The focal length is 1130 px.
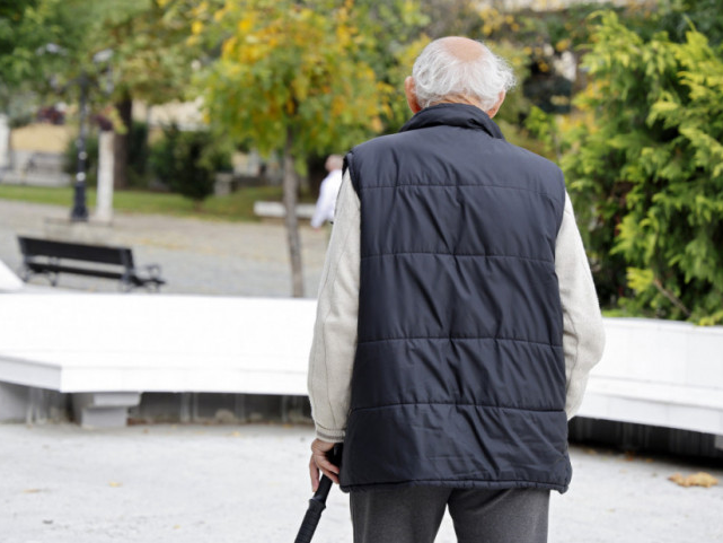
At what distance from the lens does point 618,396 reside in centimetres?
657

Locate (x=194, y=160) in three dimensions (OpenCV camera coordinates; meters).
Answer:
(-4.86, -3.22, 33.05)

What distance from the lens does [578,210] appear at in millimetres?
8304

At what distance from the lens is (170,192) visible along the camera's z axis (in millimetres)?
40135

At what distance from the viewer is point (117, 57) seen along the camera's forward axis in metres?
25.0

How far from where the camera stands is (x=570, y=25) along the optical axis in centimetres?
1118

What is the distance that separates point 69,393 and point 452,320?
5.55m

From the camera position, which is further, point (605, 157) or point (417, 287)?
point (605, 157)

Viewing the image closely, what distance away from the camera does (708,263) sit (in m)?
7.43

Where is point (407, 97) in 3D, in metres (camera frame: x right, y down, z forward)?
(0.11, -0.42, 2.73)

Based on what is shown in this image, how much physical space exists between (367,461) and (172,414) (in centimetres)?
535

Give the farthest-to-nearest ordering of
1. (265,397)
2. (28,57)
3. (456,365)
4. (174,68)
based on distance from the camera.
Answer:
(174,68) > (28,57) > (265,397) > (456,365)

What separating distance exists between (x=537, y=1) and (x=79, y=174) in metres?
11.4

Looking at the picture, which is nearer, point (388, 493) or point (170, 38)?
point (388, 493)

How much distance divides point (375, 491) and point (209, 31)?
1158cm

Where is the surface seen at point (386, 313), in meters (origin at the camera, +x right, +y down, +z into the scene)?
(0.05, 0.09, 2.41)

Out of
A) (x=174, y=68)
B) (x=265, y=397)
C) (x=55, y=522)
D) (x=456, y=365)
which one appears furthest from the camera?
(x=174, y=68)

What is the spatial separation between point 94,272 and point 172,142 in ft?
75.4

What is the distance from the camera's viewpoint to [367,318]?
7.98 ft

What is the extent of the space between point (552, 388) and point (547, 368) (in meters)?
0.05

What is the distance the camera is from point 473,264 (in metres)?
2.44

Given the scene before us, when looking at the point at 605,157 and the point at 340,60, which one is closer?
the point at 605,157

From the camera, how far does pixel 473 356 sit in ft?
7.90
